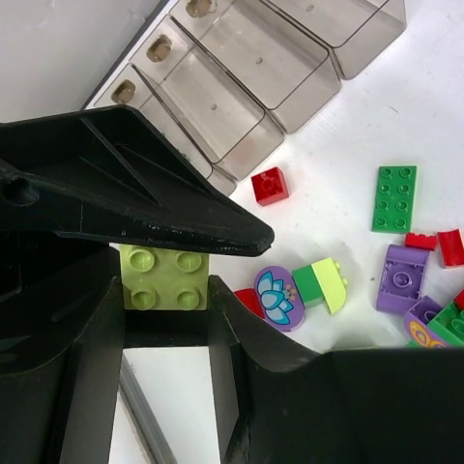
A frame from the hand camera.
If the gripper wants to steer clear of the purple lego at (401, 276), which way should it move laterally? left
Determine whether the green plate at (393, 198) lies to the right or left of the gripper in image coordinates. right
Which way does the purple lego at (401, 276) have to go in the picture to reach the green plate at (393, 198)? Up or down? up
